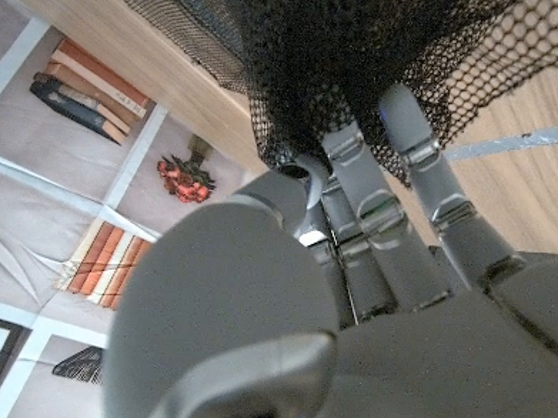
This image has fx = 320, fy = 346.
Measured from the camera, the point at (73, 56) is 51.3 centimetres away.
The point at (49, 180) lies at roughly 48.2 centimetres from the camera.
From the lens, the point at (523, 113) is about 24.8 centimetres away.
